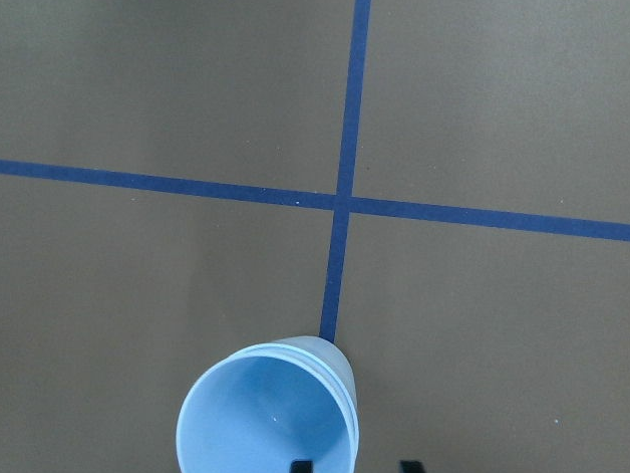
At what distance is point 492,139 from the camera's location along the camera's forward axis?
0.919 feet

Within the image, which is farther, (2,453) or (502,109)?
(2,453)

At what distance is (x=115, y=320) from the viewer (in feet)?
1.017

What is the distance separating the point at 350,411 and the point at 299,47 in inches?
8.72

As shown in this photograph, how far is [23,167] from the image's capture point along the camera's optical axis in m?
0.325

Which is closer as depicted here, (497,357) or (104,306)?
(497,357)

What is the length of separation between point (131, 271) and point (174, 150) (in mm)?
86

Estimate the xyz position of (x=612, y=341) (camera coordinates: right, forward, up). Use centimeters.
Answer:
(17.2, 26.7, -6.1)

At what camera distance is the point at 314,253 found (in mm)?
293

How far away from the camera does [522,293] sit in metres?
0.275

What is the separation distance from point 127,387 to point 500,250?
0.254 m

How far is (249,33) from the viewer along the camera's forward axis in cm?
30.4

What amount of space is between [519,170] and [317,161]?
0.122 m

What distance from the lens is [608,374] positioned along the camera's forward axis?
0.267 meters

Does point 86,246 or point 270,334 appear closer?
point 270,334

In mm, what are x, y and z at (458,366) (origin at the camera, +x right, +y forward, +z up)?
(86, 278, -78)

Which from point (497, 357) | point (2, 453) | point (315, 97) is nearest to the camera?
point (497, 357)

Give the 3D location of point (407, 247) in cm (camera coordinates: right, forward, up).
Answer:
(5.7, 28.5, -0.7)

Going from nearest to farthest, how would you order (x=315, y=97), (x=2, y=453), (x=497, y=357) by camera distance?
(x=497, y=357) → (x=315, y=97) → (x=2, y=453)

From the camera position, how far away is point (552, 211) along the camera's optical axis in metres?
0.274

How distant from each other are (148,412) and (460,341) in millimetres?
205

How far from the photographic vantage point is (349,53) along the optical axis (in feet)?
0.966

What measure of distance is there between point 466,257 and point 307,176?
0.110 m
